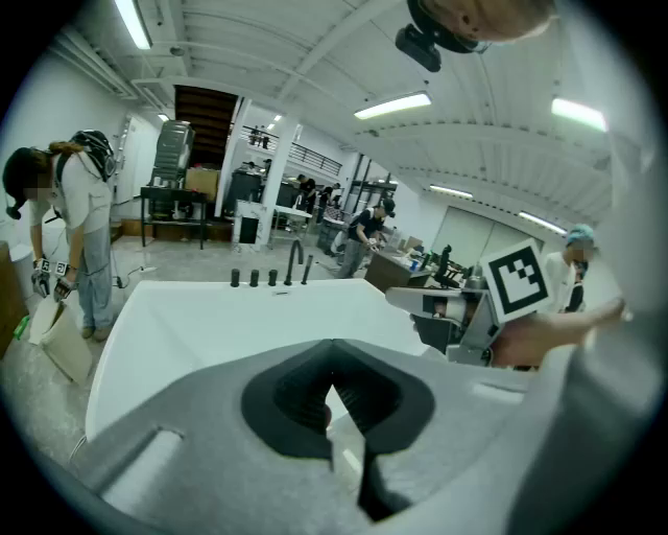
camera range to the tub located at x=208, y=324:
67 centimetres.
camera range to the spot at x=476, y=316:
11 centimetres.
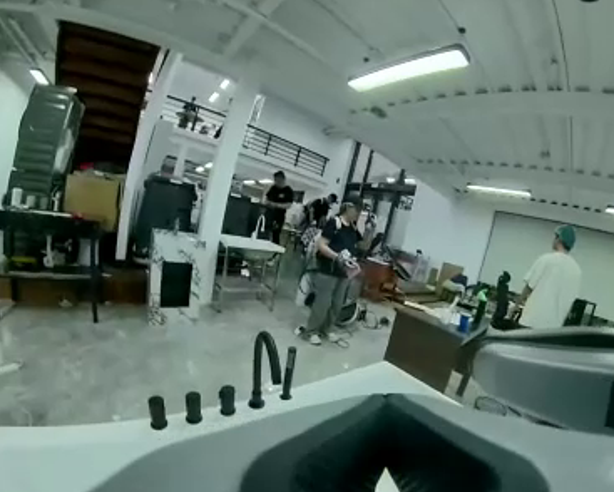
camera range to the spot at x=291, y=369:
79 centimetres.
camera range to the faucet located at x=258, y=372:
74 centimetres.
